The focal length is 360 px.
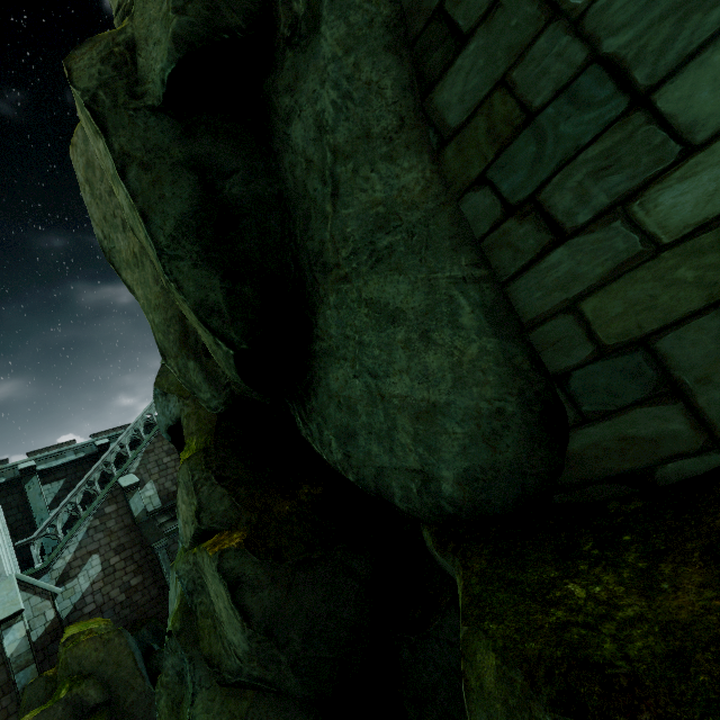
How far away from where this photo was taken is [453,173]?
3172 millimetres

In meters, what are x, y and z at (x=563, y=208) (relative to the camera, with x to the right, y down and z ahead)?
(1.52, -1.13, 2.69)

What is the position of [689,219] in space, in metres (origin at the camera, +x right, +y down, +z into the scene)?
(2.07, -0.88, 2.27)

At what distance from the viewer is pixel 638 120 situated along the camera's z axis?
7.65 feet

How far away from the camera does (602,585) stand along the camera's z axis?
7.14 feet

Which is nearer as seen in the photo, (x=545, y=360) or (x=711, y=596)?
(x=711, y=596)

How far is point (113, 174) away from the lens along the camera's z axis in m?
4.34

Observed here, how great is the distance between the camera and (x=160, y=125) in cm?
414

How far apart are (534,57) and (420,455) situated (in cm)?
333

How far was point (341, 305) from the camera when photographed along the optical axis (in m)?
3.88

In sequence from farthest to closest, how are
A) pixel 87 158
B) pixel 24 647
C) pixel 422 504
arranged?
pixel 24 647 > pixel 87 158 > pixel 422 504

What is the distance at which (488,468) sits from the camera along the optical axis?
324cm

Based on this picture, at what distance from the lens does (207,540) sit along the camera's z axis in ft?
19.5

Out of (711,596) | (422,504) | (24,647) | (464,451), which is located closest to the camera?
(711,596)

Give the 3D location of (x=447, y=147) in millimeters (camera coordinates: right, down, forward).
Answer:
(767, -1866, 3168)

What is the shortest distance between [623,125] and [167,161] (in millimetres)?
4368

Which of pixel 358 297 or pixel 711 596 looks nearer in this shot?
pixel 711 596

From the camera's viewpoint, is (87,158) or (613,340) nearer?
(613,340)

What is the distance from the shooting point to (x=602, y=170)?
250cm

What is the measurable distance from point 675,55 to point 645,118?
33 centimetres

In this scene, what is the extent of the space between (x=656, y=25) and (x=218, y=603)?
753 cm

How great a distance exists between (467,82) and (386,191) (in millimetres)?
1040

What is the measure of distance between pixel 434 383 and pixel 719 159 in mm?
2361
